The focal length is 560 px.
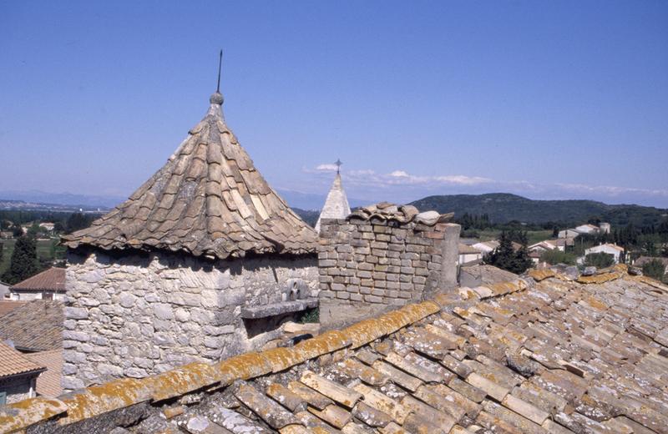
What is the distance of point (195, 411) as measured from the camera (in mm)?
2621

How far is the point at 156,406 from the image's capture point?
2.52 m

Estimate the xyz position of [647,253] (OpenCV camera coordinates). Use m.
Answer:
(29.37, 3.40, 52.56)

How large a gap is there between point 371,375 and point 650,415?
2112 millimetres

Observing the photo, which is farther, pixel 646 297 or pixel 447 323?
pixel 646 297

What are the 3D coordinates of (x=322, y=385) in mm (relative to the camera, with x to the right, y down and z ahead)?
(-63, 946, 3154)

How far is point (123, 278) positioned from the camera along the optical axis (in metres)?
6.38

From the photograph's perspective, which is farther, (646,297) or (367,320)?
(646,297)

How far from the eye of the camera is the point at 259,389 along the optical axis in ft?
9.65

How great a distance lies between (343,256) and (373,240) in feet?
1.30

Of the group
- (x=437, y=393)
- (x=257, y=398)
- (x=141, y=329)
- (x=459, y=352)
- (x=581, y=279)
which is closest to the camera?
(x=257, y=398)

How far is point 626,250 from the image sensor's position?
56469mm

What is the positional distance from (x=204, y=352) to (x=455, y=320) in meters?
2.79

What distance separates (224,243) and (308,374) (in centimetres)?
297

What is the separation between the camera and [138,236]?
20.7ft

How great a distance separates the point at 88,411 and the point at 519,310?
4.39 m

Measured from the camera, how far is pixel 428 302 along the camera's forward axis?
494 centimetres

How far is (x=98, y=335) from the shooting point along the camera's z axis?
6523 millimetres

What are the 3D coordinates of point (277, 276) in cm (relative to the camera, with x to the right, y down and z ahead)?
(-70, 74, 693)

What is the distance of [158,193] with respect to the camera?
6863 millimetres

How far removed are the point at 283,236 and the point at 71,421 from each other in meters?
4.87

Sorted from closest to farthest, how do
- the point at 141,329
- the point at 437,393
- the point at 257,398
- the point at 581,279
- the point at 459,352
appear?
the point at 257,398 < the point at 437,393 < the point at 459,352 < the point at 141,329 < the point at 581,279
